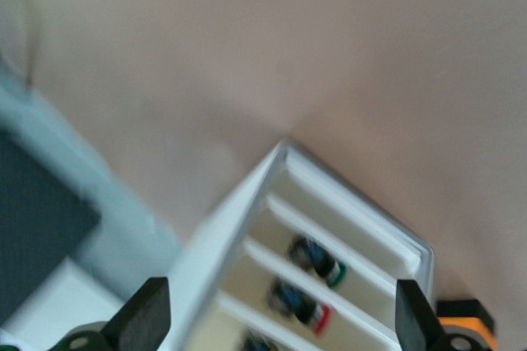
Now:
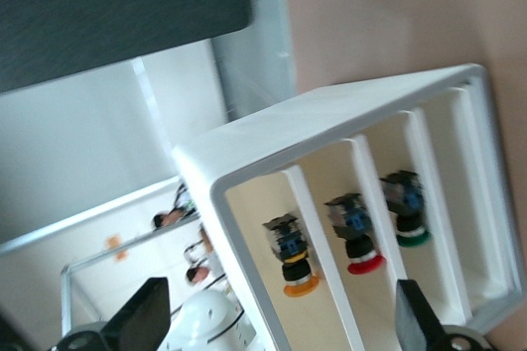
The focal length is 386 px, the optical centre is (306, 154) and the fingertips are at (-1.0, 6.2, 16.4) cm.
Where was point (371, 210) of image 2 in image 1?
[294, 280]
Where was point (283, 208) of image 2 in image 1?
[235, 329]
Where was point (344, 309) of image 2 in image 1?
out of view
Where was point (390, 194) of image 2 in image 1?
[298, 260]
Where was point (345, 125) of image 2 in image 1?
[233, 240]
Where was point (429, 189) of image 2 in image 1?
[318, 236]
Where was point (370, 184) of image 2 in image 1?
[280, 264]
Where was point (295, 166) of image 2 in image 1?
[219, 291]
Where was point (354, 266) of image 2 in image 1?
[316, 328]
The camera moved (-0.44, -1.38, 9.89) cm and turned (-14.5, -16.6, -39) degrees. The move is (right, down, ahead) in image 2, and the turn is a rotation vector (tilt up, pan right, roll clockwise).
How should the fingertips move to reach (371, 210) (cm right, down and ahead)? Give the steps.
Same point in image 1: (294, 280)
Lens distortion: small
With the camera's turn undone = (294, 280) rotated by (14.5, 16.6, 39) degrees = (355, 187)
Parallax in y = 187 - 210 = -23 px
Pixels from centre = 187 - 154 = 33 px
Depth = (focal length × move down - pixels from centre × move ahead) / parallax = (386 × (-1.38) - 33 × 9.89) / (-23) = (-532.68 - 326.37) / (-23) = -859.05 / (-23) = 37.4 cm
Right of the camera = (x - centre x) × depth / focal length = (371 - 306) × 37.4 / 386 = 6.3 cm
Down from the camera = (y - centre y) × depth / focal length = (210 - 154) × 37.4 / 386 = 5.4 cm
From the fingertips = (right, down, depth) - fingertips = (6.3, 5.4, 37.4) - (-1.0, 6.2, 16.4) = (7.3, -0.8, 21.0) cm
Is that point where the fingertips would close? no
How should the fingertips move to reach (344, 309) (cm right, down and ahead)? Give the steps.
Same point in image 1: out of view, so can't triangulate
Depth ≈ 34.5 cm
Right of the camera = (x - centre x) × depth / focal length = (344 - 306) × 34.5 / 386 = 3.4 cm
Down from the camera = (y - centre y) × depth / focal length = (309 - 154) × 34.5 / 386 = 13.9 cm
From the fingertips = (right, down, depth) - fingertips = (3.4, 13.9, 34.5) - (-1.0, 6.2, 16.4) = (4.4, 7.7, 18.1) cm
Is that point where the fingertips would close? no
